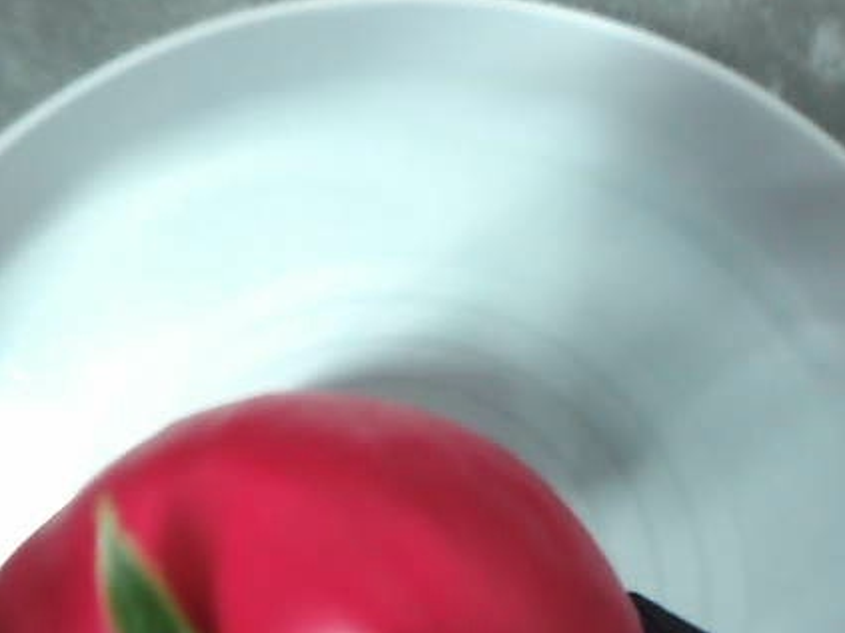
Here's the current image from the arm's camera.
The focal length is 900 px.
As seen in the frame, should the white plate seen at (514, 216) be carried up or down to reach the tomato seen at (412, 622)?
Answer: Down
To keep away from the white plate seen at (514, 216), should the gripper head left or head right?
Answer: Left
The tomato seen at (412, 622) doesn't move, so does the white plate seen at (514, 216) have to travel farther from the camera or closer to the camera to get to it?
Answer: Closer
